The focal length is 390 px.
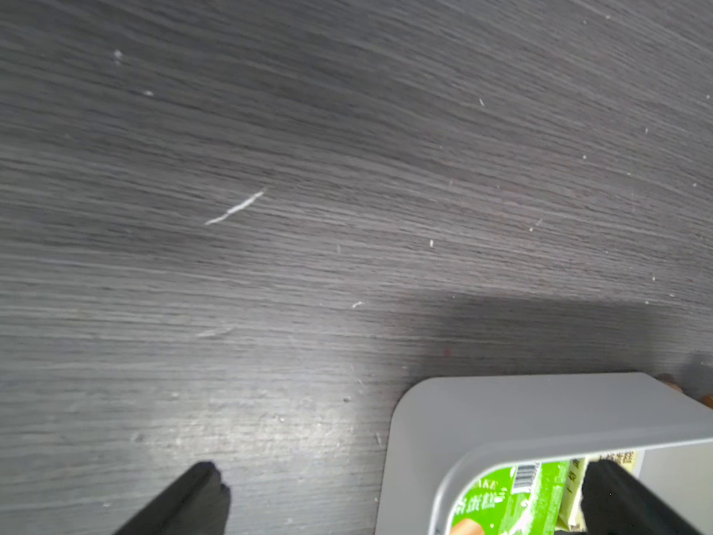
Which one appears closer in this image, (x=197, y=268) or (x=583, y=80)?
(x=197, y=268)

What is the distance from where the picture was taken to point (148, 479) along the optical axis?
0.160 metres

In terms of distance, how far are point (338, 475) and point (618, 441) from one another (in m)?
0.124

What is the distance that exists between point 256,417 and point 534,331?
0.144 meters

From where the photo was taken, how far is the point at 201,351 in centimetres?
15.6

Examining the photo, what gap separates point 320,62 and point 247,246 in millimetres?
71

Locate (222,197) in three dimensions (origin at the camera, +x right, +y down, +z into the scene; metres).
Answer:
(-0.049, -0.024, 0.148)

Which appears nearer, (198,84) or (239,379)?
(198,84)

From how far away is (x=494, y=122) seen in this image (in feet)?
0.564

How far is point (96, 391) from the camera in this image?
149mm

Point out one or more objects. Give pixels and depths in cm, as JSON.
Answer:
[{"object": "storage box", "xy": [521, 412], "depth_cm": 16.2}]

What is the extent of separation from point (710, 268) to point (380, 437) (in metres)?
0.237

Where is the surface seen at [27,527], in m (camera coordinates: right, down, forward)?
(-0.119, 0.089, 0.152)

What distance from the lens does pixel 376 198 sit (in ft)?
0.538

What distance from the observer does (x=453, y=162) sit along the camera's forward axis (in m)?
0.170

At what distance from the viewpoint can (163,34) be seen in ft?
0.443

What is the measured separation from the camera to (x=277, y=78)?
0.146 meters
